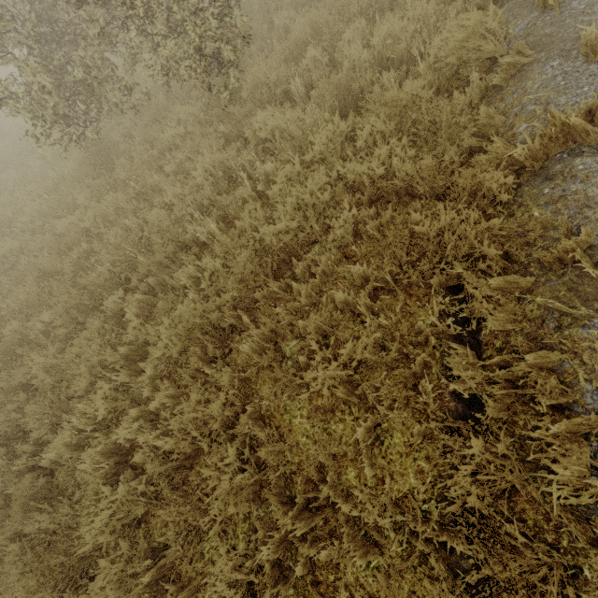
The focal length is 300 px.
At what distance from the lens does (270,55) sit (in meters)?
5.87

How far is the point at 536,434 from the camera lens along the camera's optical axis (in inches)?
73.7

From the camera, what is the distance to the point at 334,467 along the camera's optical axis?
2.59 meters

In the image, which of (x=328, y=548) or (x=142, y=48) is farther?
(x=142, y=48)

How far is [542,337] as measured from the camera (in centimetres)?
228

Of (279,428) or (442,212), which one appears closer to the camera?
(442,212)

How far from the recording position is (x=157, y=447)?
3.40 metres

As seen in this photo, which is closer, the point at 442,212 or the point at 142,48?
the point at 442,212

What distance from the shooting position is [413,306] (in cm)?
296

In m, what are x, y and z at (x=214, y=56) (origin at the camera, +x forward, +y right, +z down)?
(5.60, -1.58, -4.54)

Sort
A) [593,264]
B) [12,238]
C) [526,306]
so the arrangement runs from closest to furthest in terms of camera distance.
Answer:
1. [593,264]
2. [526,306]
3. [12,238]

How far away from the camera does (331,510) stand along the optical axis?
2551 millimetres

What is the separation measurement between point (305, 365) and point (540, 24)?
433cm

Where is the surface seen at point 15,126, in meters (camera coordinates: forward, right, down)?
(12.23, -11.60, -7.05)

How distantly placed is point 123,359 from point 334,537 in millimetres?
3284

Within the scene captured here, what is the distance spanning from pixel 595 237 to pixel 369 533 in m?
2.84

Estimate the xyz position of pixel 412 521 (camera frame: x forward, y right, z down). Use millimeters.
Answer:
(2234, 848, 1665)

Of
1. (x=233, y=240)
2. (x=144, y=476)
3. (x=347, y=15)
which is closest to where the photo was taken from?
(x=144, y=476)

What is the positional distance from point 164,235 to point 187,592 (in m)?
4.02

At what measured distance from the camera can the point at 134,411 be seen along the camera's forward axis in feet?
11.4

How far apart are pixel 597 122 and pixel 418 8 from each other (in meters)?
2.80

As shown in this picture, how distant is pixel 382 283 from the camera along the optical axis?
124 inches

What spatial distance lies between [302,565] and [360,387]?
1.46m
